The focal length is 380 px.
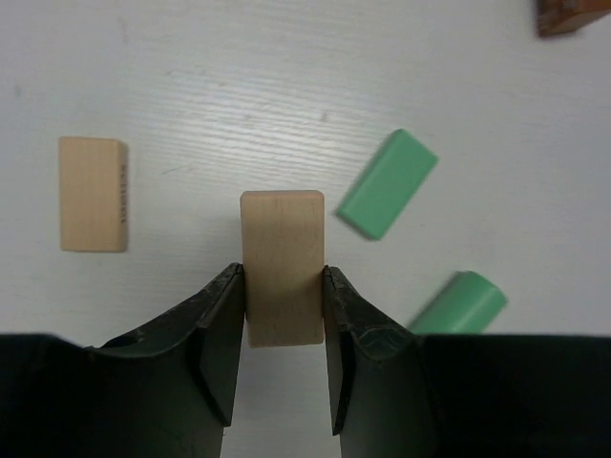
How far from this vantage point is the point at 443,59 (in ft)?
0.744

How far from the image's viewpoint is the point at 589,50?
239 millimetres

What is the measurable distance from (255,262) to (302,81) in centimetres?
12.7

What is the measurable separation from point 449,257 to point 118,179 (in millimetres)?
200

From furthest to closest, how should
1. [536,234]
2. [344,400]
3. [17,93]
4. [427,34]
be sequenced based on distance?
1. [536,234]
2. [427,34]
3. [17,93]
4. [344,400]

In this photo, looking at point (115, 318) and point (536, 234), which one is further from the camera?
point (536, 234)

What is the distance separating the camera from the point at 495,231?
24.1 centimetres

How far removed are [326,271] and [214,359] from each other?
0.183ft

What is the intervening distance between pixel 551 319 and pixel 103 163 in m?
0.295

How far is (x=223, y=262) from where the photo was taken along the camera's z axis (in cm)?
22.0

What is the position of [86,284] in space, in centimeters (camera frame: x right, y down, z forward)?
(-12.0, 3.0, 21.1)

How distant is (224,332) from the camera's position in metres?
0.104

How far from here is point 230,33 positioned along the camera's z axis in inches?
8.25

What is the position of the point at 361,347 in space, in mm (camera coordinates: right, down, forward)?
(12, 21, 69)

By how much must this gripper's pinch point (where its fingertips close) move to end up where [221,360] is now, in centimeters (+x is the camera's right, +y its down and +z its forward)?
(-1.5, 1.8, -4.9)

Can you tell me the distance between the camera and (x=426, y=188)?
232mm

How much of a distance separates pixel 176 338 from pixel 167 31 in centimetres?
19.0

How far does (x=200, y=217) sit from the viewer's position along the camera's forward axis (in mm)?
216

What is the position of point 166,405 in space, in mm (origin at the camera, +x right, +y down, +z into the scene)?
(-22, 29, 61)

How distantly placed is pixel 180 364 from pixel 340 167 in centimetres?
17.5

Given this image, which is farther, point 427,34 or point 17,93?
point 427,34

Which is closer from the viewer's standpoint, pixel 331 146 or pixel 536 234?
pixel 331 146

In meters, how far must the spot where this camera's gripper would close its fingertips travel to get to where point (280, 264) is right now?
0.010

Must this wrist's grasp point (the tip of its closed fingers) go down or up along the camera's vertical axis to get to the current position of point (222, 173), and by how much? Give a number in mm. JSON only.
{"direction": "up", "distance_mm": 51}

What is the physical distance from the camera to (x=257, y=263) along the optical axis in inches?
5.49

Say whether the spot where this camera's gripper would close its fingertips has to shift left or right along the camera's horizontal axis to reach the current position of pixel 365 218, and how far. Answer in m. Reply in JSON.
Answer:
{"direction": "right", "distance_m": 0.044}

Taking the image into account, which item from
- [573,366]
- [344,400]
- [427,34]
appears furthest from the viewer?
[427,34]
